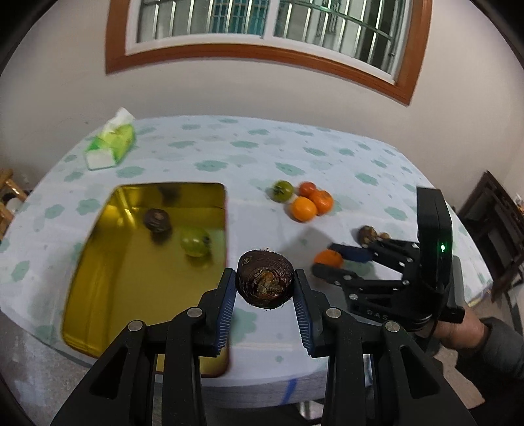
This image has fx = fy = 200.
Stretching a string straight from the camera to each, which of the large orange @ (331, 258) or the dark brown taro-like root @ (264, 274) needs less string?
the dark brown taro-like root
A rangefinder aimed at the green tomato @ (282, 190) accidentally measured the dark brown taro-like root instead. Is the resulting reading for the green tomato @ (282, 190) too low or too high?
too low
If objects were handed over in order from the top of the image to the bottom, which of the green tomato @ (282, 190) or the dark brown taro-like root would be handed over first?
the green tomato
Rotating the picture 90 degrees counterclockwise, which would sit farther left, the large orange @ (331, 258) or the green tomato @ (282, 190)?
the green tomato
